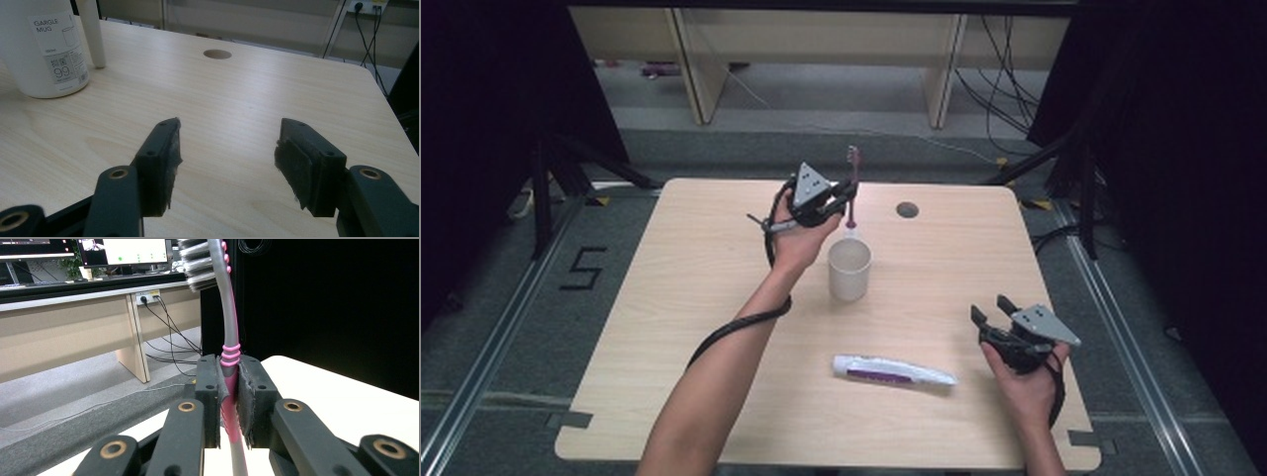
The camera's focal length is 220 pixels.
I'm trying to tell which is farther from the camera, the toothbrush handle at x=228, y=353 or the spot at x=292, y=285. the spot at x=292, y=285
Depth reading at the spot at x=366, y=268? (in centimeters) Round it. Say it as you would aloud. eighty-three centimetres
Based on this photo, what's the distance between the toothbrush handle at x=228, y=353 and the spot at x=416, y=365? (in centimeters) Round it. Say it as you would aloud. one hundred six centimetres
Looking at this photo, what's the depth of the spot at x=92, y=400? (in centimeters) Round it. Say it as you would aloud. one hundred fifty-seven centimetres
